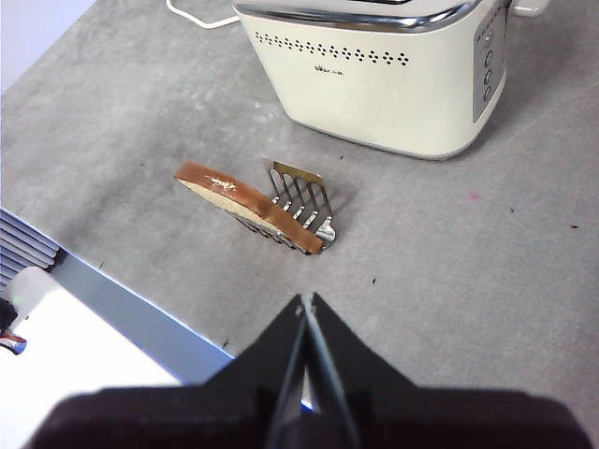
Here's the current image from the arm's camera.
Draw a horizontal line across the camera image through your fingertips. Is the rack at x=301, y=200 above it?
yep

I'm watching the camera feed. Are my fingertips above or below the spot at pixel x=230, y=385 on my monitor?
above

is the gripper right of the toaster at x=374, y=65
nope

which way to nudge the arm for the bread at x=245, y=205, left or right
left

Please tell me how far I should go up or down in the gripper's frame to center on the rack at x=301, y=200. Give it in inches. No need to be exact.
down 3 inches

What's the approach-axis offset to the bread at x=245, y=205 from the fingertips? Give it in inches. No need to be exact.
8 inches

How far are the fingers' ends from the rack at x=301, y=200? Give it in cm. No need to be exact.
36 centimetres

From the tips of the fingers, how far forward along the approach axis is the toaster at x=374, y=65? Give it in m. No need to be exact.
0.29 metres

